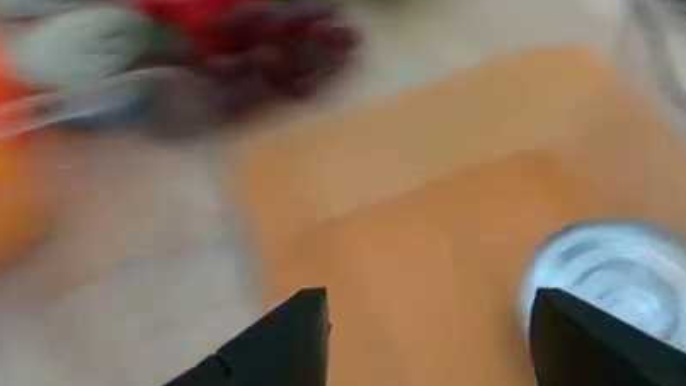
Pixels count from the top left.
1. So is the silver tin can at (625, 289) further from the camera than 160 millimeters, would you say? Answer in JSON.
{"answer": true}
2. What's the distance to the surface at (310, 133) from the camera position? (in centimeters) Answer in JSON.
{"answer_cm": 26.8}
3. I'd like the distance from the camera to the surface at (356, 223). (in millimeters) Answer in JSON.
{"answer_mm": 299}
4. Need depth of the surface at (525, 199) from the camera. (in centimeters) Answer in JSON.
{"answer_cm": 29.4}
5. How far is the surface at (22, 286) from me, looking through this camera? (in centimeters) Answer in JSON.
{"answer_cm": 30.0}
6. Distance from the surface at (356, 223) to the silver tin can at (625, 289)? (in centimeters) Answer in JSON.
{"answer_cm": 13.7}
